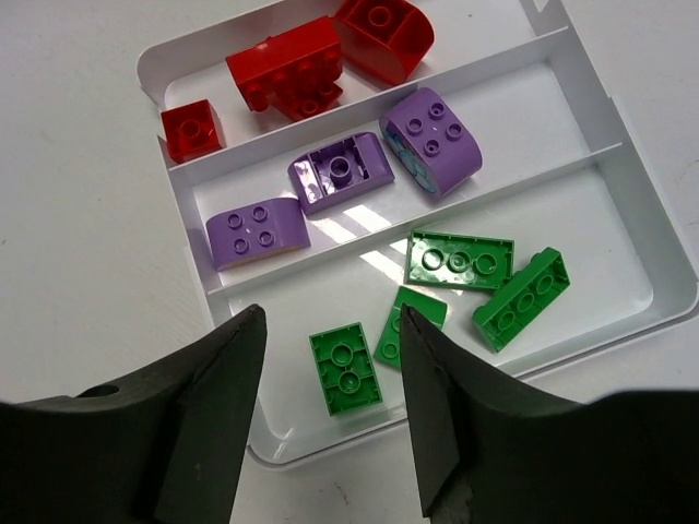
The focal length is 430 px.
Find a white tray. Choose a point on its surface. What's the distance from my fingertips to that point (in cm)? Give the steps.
Where the fingertips would meet: at (331, 316), depth ≈ 14.9 cm
White tray: at (564, 182), depth ≈ 28.0 cm
Forward = object depth - fingertip depth = 28.0 - 14.9 = 13.1 cm
Right of the fingertips ≈ 14.8 cm
Down from the fingertips ≈ -7.3 cm
Straight-line distance = sqrt(forward^2 + right^2 + down^2) = sqrt(13.1^2 + 14.8^2 + (-7.3)^2) = 21.1 cm
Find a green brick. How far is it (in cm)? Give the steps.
Location: (535, 286)
Edge pixels: (484, 334), (563, 260)
Size in the image = sqrt((563 - 484)^2 + (334 - 260)^2) = 108 px
True size ≈ 6.4 cm
Distance from the camera = focal length * true size / size in the image = 430 * 6.4 / 108 = 25.5 cm
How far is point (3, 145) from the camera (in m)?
0.302
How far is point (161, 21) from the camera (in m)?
0.309
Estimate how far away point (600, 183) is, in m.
0.279
